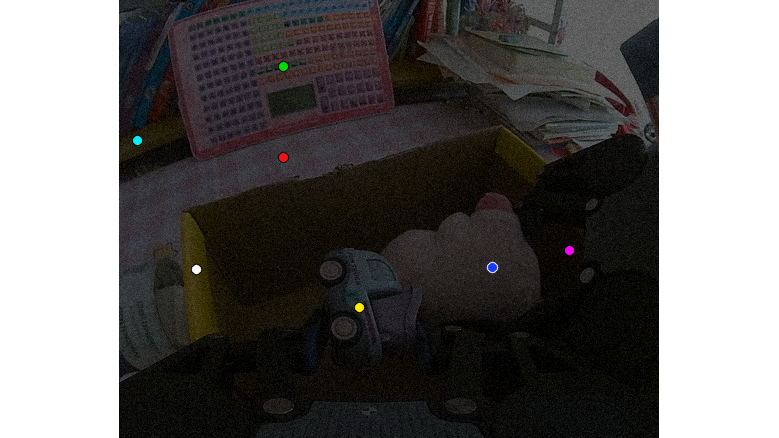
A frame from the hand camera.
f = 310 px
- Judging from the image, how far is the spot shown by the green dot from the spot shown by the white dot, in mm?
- 360 millimeters.
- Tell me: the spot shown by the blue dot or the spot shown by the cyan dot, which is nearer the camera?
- The spot shown by the blue dot.
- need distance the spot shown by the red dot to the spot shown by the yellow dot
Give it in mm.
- 318 millimeters.
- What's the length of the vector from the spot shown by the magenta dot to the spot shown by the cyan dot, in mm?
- 577 millimeters.
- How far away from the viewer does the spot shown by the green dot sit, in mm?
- 390 millimeters.
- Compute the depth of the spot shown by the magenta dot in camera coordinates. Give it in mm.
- 203 millimeters.
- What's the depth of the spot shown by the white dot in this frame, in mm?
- 133 millimeters.
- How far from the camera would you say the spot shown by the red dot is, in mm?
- 390 millimeters.
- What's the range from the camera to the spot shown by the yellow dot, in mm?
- 124 millimeters.
